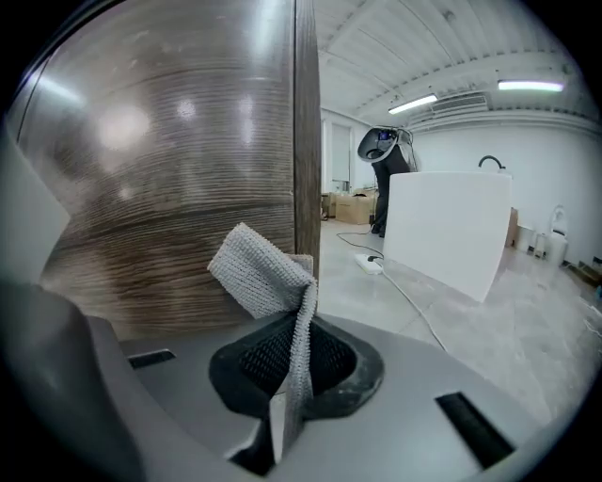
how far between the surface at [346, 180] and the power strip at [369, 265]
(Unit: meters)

3.473 m

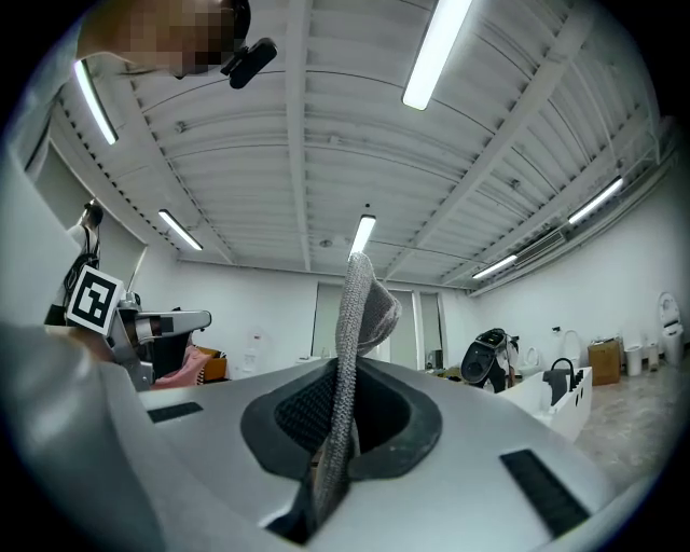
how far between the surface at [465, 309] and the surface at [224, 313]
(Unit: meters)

6.314 m

